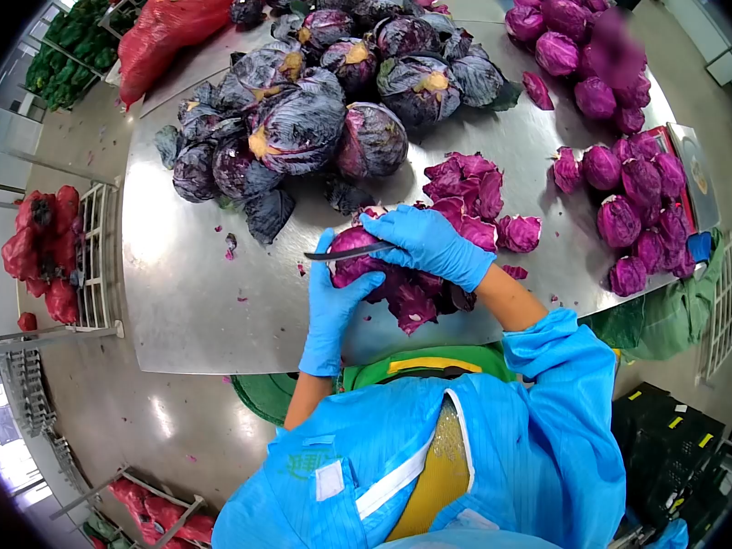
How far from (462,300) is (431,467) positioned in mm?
315

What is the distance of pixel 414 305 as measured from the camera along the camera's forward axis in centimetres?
46.6

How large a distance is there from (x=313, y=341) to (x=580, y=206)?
56.7 cm

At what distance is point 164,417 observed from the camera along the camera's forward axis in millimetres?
1371

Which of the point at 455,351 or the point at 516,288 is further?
the point at 455,351

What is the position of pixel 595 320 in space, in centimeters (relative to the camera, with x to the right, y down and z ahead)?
(87.1, 18.4, 79.9)

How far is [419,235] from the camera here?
31.7 cm

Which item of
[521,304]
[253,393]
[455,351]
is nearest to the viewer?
[521,304]

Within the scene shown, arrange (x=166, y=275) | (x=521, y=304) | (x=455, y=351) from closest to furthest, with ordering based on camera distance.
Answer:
(x=521, y=304), (x=455, y=351), (x=166, y=275)

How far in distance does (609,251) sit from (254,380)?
1.009 meters

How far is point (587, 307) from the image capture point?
443 mm

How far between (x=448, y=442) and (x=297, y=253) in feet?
1.315

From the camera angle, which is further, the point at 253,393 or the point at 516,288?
the point at 253,393

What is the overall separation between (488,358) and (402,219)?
0.937 ft

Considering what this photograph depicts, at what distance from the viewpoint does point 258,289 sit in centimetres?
50.8

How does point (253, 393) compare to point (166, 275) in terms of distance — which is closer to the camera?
point (166, 275)

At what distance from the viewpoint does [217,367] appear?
0.524 meters

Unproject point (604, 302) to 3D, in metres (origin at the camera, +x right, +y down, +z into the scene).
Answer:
(0.506, 0.063, 0.438)

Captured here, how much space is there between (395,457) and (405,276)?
30.8 cm

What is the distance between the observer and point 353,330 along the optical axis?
0.637 meters

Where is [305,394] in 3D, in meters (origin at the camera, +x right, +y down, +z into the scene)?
(-0.082, 0.162, 0.351)

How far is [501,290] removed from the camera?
32.6 centimetres

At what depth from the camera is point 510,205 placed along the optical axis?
0.463 m
